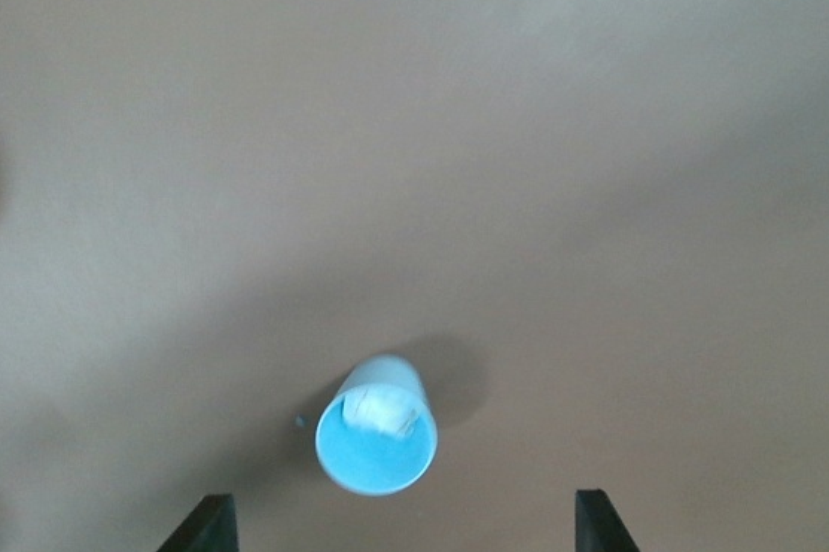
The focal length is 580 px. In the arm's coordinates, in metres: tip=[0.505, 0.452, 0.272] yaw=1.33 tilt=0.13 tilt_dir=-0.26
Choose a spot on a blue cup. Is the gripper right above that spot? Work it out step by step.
Blue cup: at (375, 439)
Where the gripper would land: (429, 280)
Offset right in the image ≈ -0.040 m
Offset up in the image ≈ -0.107 m
Image right, in the arm's axes = (cos(yaw), sin(yaw)) = (cos(1.33), sin(1.33)) = (0.238, 0.971)
Image up, in the arm's axes = (-sin(yaw), cos(yaw)) = (-0.971, 0.238)
Move = offset right · image right + offset up · image up = -0.040 · (0.238, 0.971) + (-0.107) · (-0.971, 0.238) = (0.094, -0.064) m
New position = tip + move = (0.505, 0.452) + (0.094, -0.064) = (0.599, 0.388) m
Distance to move = √(0.094² + (-0.064)²) = 0.114 m
Lined up (within 0.02 m)? 0.114 ≥ 0.02, so no
